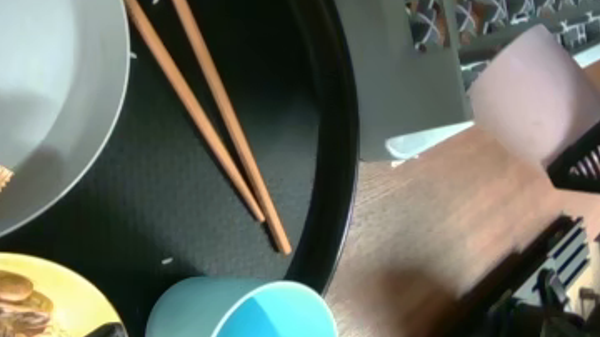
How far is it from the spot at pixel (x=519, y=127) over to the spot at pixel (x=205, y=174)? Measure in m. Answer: Estimated: 0.194 metres.
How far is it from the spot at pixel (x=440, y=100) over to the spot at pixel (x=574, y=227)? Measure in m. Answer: Estimated: 0.363 metres.
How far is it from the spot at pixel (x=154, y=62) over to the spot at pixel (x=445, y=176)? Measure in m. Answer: Estimated: 0.279 metres.
